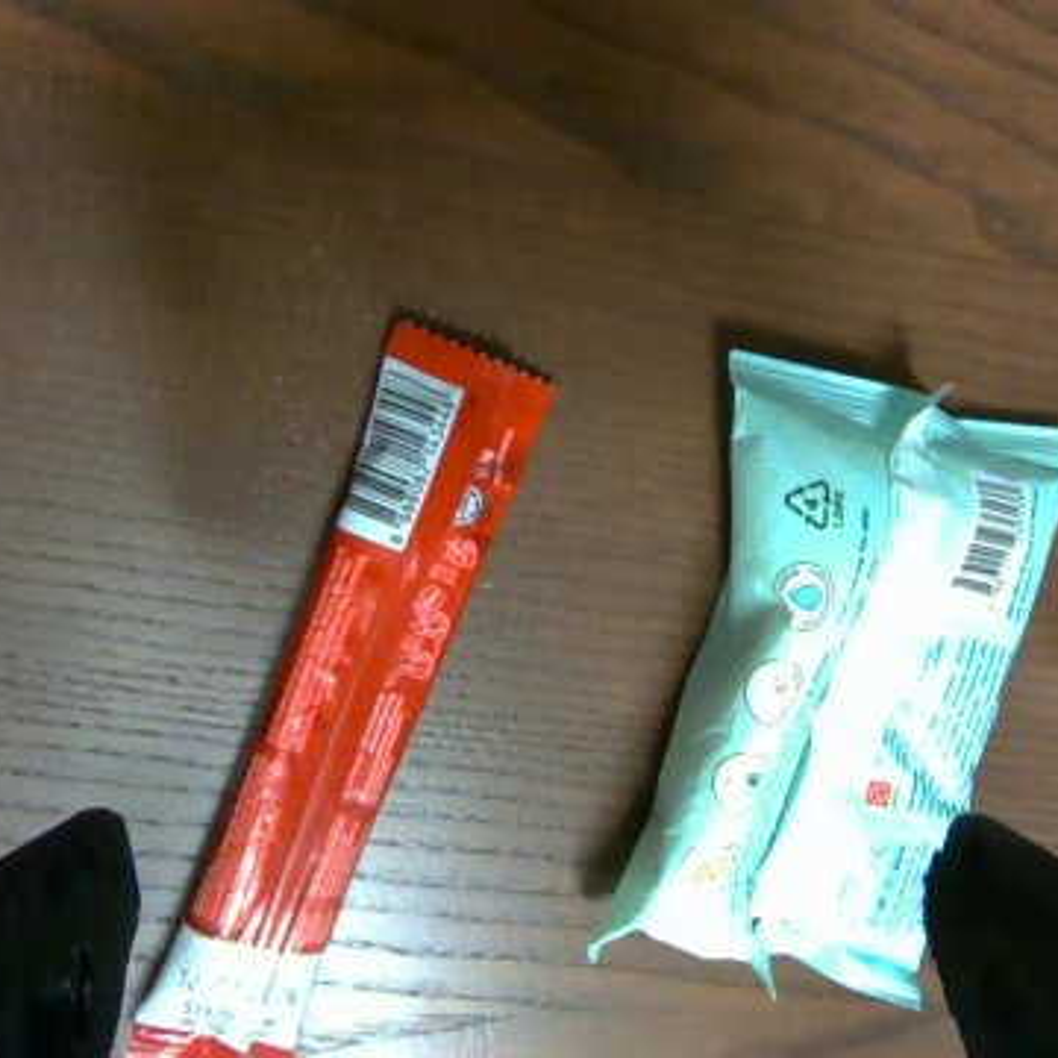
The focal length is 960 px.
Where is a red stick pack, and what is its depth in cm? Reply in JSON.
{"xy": [454, 421], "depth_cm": 17.9}
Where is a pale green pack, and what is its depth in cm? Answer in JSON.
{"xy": [900, 501], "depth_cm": 18.2}
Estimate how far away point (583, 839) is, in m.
0.209
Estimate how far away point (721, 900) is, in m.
0.193
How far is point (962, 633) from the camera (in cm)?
19.5
